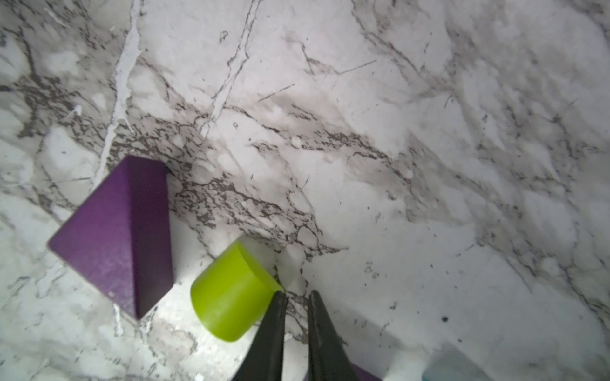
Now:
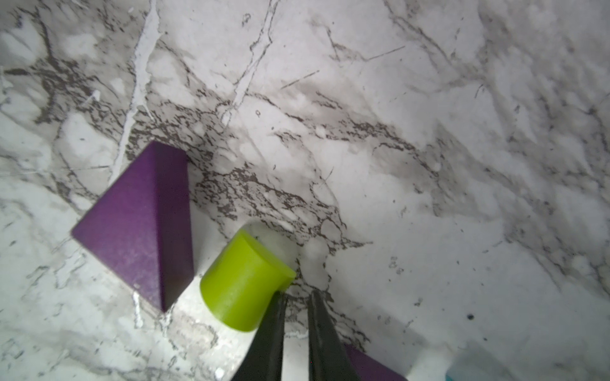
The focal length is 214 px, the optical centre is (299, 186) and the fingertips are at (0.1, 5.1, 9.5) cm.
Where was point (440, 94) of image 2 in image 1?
[411, 105]
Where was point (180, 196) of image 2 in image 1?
[160, 206]
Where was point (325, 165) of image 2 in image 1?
[301, 174]
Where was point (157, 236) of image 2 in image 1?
[132, 245]
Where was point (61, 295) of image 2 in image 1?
[42, 305]
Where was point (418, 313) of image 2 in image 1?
[394, 316]
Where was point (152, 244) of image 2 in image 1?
[126, 254]
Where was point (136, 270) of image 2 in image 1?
[110, 280]
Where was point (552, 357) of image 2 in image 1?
[525, 357]
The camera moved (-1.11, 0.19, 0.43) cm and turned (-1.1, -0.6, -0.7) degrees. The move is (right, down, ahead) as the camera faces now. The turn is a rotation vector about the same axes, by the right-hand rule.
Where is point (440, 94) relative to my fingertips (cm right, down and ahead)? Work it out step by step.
Same point in image 1: (411, 105)
Lens distortion: small
Without the rotation = (411, 105) rotated by (1.1, 0.6, 0.7) degrees = (416, 101)
Parallax in x = 416 - 440 = -24 px
Pixels from centre = 416 - 299 = 117 px
Depth = (focal length * move right - pixels from centre * move ahead) / parallax = (214 * (-1.11) - 117 * 0.43) / (-24) = (-237.54 - 50.31) / (-24) = -287.85 / (-24) = 12.0 cm
Right of the camera ~ 7.9 cm
Down from the camera ~ -4.8 cm
Offset = (right, down, depth) - fingertips = (7.9, -4.8, 12.0) - (0.1, 5.1, 9.5) = (7.8, -9.9, 2.5) cm
Is that point where the fingertips would close? no
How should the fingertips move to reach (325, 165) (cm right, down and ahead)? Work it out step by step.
Same point in image 1: (301, 174)
Lens distortion: small
Without the rotation = (301, 174) rotated by (1.1, 0.6, 0.7) degrees = (303, 170)
Parallax in x = 303 - 325 = -22 px
Pixels from centre = 303 - 299 = 4 px
Depth = (focal length * move right - pixels from centre * move ahead) / parallax = (214 * (-1.11) - 4 * 0.43) / (-22) = (-237.54 - 1.72) / (-22) = -239.26 / (-22) = 10.9 cm
Right of the camera = (x - centre x) * depth / focal length = (325 - 299) * 10.9 / 214 = 1.3 cm
Down from the camera = (y - centre y) * depth / focal length = (165 - 186) * 10.9 / 214 = -1.1 cm
Offset = (right, down, depth) - fingertips = (1.3, -1.1, 10.9) - (0.1, 5.1, 9.5) = (1.2, -6.2, 1.4) cm
Is that point where the fingertips would close? no
